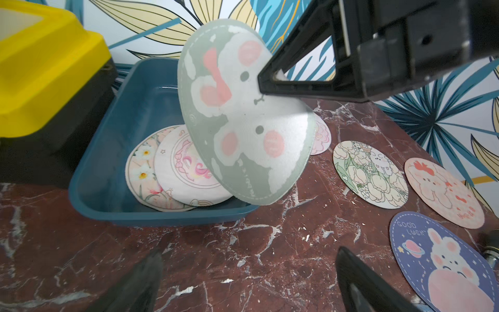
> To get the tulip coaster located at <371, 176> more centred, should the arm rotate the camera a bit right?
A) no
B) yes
B
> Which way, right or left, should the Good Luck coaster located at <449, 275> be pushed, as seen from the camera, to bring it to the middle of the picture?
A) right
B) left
B
